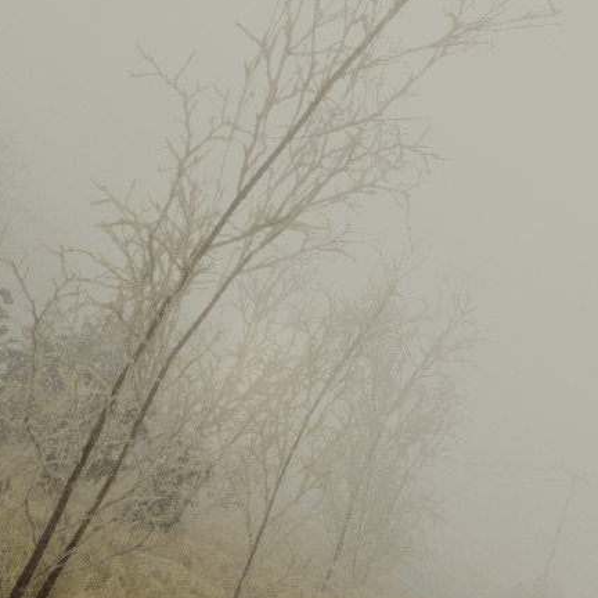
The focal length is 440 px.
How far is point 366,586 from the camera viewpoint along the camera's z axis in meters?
17.8

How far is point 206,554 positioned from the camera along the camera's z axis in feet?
42.1

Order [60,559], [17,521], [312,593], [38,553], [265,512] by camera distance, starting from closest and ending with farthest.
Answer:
[38,553] → [60,559] → [17,521] → [265,512] → [312,593]

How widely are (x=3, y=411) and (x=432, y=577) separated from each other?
3088cm

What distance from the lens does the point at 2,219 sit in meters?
33.2

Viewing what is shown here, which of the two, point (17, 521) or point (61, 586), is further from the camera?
point (17, 521)

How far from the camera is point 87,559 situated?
9.84 metres

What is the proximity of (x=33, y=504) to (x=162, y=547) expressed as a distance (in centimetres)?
349

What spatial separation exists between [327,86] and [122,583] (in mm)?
10654

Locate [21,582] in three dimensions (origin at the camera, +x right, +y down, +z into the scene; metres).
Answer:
(-4.12, 4.23, 6.16)

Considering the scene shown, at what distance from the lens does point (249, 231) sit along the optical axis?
268 inches

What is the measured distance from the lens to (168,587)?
918cm

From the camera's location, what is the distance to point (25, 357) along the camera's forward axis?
15.9m

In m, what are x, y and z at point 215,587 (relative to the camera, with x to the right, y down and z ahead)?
(-2.01, 6.99, 9.95)

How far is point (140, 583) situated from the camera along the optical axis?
28.9 ft

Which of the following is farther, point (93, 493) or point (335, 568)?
point (93, 493)

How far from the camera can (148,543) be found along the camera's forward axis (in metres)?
11.5

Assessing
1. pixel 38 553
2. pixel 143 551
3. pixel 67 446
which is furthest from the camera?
pixel 67 446

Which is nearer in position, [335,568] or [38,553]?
[38,553]
